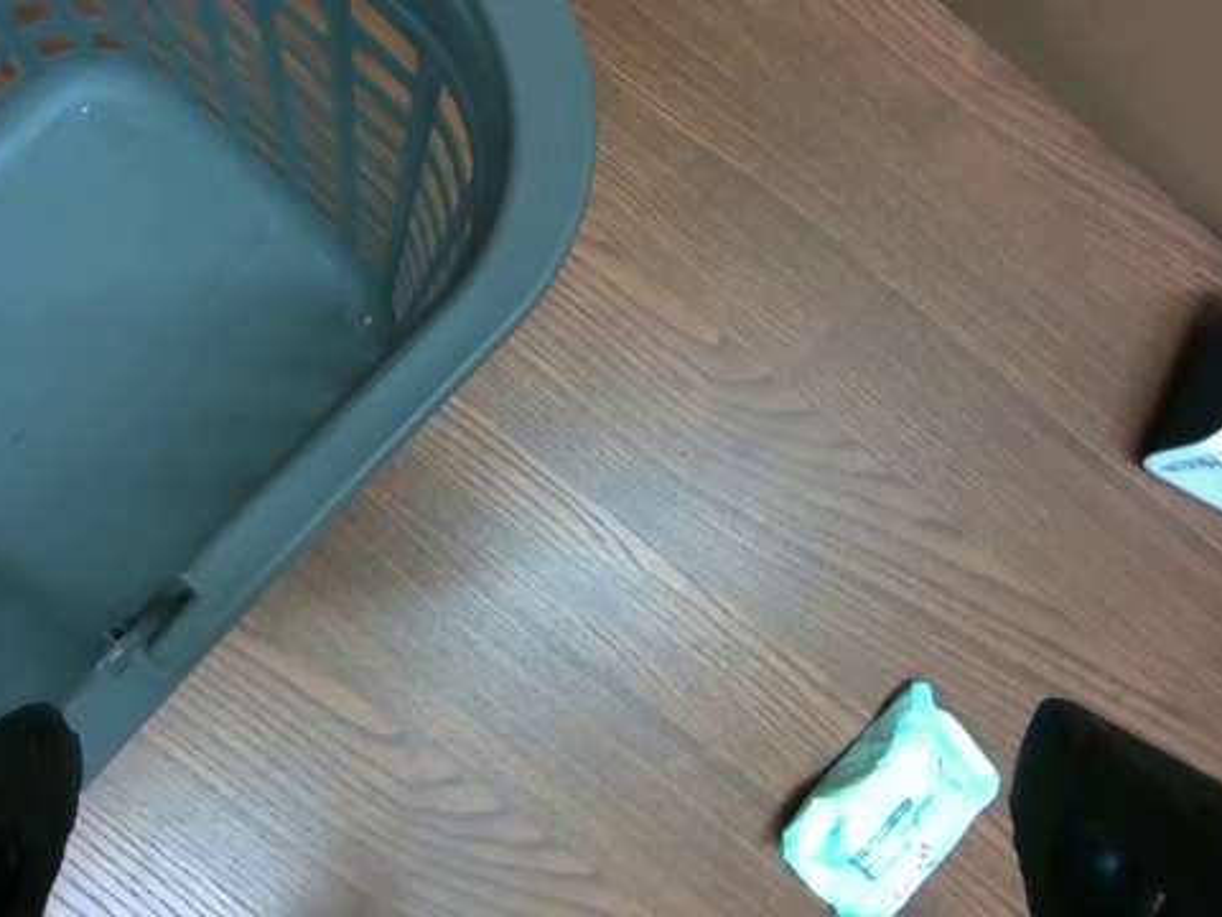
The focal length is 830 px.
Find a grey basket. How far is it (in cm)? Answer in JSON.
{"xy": [133, 240], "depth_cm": 43.9}
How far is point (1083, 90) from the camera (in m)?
0.505
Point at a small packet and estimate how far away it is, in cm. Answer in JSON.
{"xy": [889, 811], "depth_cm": 44.8}
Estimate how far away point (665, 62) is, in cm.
48.4
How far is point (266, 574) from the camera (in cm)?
17.1
